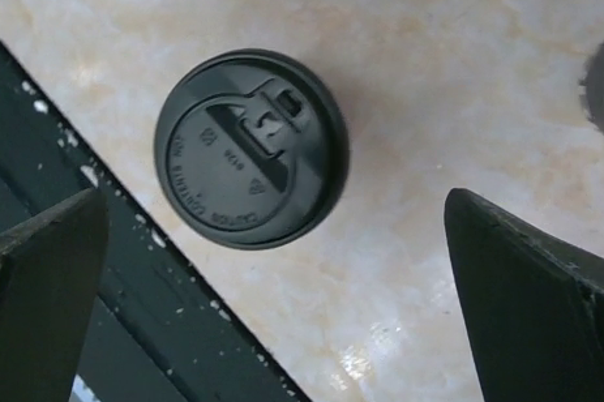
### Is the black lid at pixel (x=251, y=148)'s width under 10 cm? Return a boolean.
True

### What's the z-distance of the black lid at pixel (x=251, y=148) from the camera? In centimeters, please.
24.4

